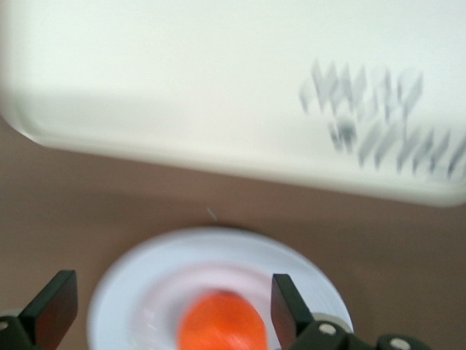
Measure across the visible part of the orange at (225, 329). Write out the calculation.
True span ~ 7.0 cm
Endpoints: (179, 329), (265, 329)
Apparent span = 265 - 179 = 86 px
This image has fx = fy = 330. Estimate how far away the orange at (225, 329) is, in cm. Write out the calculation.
Distance from the camera = focal length * true span / apparent span = 330 * 7.0 / 86 = 26.9 cm
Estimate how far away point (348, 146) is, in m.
0.246
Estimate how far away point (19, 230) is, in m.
0.305
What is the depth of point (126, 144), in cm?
26.8
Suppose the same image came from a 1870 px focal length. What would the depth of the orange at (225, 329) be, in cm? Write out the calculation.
Distance from the camera = focal length * true span / apparent span = 1870 * 7.0 / 86 = 152.2 cm
